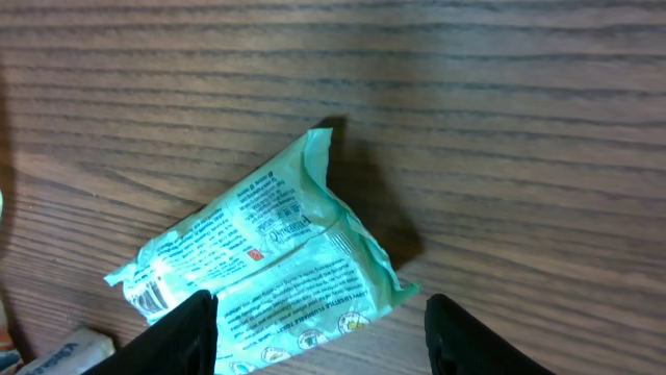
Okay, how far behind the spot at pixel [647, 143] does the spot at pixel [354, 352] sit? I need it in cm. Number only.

4.7

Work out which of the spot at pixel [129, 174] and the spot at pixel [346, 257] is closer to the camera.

spot at pixel [346, 257]

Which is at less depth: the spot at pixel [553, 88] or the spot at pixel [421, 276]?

spot at pixel [553, 88]

